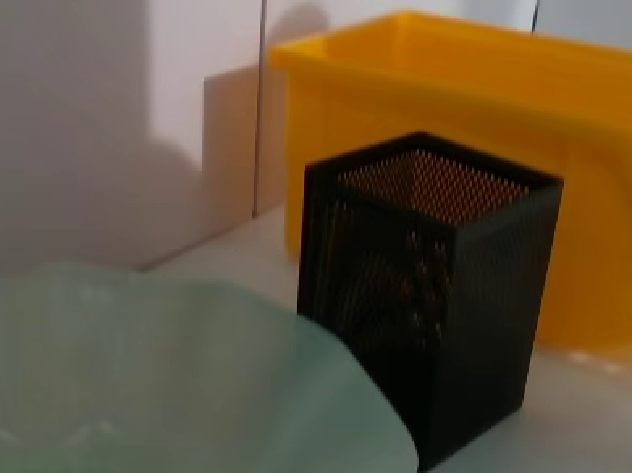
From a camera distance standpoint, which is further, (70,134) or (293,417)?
(70,134)

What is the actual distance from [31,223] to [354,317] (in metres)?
0.161

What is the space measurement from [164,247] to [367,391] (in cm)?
22.6

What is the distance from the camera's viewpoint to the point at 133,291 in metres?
0.395

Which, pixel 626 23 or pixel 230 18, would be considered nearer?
pixel 230 18

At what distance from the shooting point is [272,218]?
590 mm

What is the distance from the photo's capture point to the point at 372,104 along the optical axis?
46.4 cm

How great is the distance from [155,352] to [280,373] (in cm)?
5.6

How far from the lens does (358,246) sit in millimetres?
360

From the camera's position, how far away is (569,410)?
427mm

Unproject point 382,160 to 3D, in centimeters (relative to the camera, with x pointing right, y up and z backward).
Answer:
(2.7, 3.1, -40.3)

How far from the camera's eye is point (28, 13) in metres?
0.405

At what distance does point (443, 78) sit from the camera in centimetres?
57.5

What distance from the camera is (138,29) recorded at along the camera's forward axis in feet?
1.511

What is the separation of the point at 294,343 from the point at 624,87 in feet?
0.866

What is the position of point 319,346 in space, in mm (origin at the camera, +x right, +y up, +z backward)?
(1, -40, -355)

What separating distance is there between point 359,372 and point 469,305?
0.163ft

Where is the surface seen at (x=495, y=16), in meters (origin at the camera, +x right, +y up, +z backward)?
(0.145, 0.178, -0.801)

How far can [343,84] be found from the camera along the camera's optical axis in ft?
1.536

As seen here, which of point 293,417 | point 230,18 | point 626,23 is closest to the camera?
point 293,417

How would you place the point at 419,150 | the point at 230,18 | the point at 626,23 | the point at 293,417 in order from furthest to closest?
the point at 626,23 → the point at 230,18 → the point at 419,150 → the point at 293,417

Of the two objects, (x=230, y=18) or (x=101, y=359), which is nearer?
(x=101, y=359)

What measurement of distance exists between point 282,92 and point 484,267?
0.825 feet
